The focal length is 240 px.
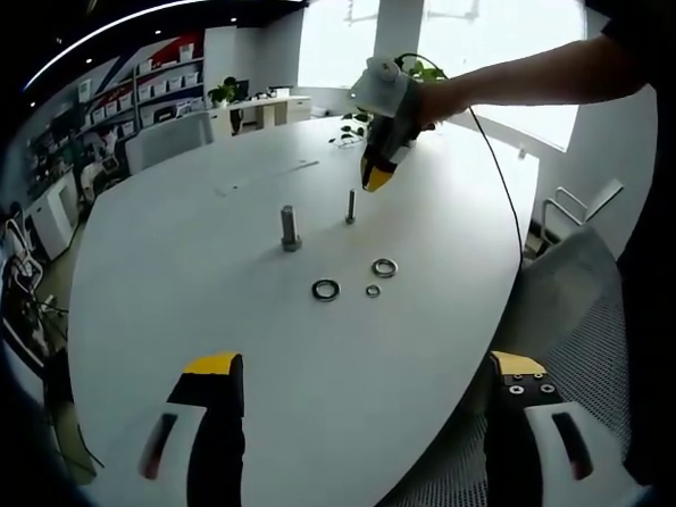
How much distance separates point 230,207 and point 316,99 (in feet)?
11.374

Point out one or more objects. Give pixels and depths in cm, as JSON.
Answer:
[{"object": "large bolt", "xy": [290, 226], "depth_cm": 33.4}, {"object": "washers", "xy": [326, 289], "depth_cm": 30.0}]

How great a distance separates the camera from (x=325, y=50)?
254.8 centimetres

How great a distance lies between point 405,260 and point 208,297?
28.1 cm

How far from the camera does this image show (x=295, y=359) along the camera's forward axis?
227mm

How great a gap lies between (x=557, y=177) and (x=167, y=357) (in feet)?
8.472

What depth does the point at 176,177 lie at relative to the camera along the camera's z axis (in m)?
0.608

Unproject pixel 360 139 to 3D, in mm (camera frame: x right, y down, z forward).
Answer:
(85, -459, 887)

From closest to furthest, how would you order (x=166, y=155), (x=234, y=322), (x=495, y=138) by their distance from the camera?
(x=234, y=322), (x=166, y=155), (x=495, y=138)

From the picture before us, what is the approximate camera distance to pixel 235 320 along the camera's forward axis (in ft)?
0.849

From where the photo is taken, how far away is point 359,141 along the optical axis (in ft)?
2.849

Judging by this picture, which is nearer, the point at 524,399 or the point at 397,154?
the point at 524,399

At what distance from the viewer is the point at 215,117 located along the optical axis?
1.905m

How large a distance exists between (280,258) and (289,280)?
0.152ft

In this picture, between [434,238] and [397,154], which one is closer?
[397,154]

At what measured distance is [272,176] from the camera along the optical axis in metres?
0.572

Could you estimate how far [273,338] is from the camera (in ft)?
0.802

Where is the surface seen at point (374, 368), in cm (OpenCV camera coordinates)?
(3.5, 11.6, 22.1)
